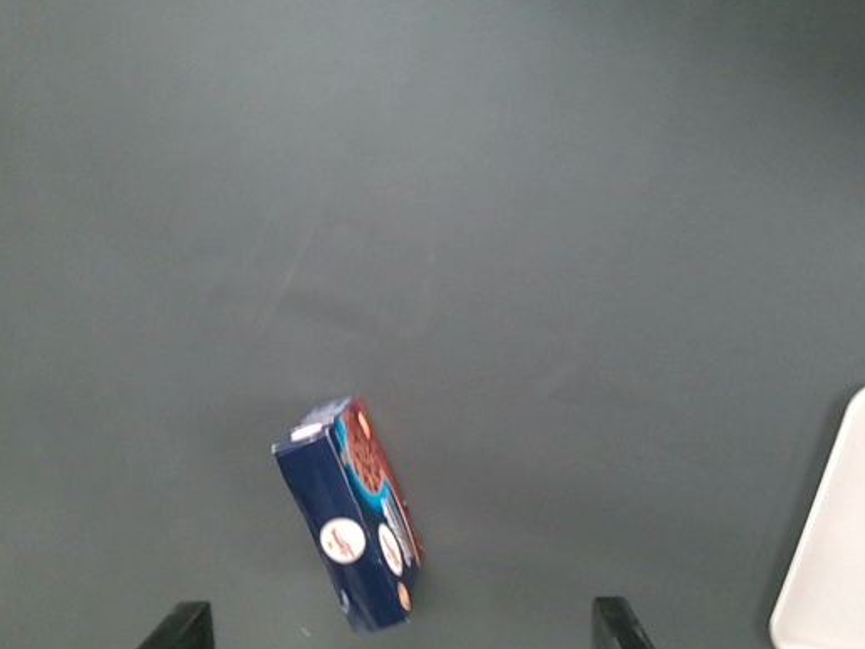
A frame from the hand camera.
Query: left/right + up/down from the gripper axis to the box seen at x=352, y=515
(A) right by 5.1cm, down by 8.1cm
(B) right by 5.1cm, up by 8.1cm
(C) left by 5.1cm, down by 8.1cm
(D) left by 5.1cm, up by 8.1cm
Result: C
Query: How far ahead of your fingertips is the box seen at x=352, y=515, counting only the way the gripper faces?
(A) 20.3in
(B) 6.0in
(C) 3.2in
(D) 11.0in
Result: D
